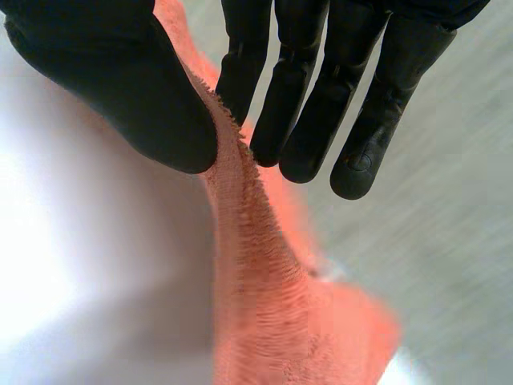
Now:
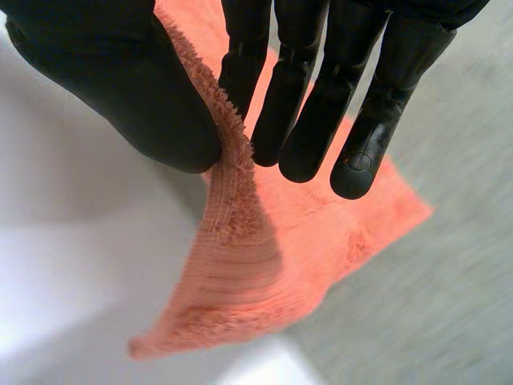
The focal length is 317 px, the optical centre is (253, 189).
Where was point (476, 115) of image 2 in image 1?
out of view
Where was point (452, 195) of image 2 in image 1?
out of view
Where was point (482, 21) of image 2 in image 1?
out of view
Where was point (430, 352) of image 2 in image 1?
out of view
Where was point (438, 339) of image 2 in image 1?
out of view
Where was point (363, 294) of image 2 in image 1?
[487, 336]
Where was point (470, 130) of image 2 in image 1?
out of view
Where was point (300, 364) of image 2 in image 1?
out of view
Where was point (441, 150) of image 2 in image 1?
out of view
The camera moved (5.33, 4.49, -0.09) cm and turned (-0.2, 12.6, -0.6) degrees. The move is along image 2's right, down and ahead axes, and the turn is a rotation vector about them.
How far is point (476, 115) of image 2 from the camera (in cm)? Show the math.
Match in image 1: out of view, so can't triangulate
Depth ≈ 51.7 cm
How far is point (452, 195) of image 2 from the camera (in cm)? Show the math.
Match in image 1: out of view, so can't triangulate
Depth ≈ 52.5 cm
